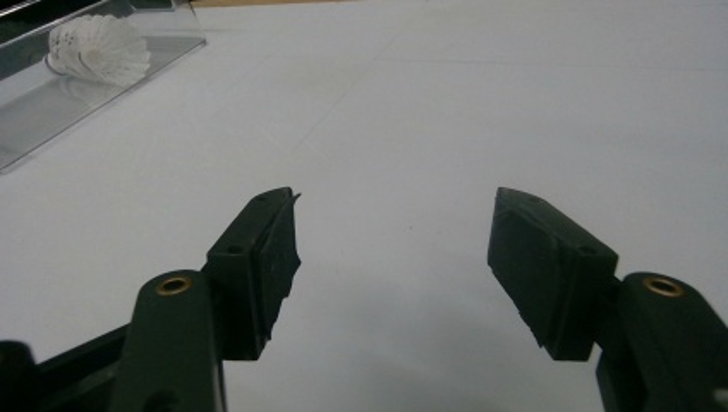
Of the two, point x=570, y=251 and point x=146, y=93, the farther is point x=146, y=93.
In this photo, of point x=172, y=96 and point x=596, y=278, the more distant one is point x=172, y=96.
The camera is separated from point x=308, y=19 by 0.434 m.
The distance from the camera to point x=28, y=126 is 0.349 m.
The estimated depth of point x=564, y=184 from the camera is 0.188 m.
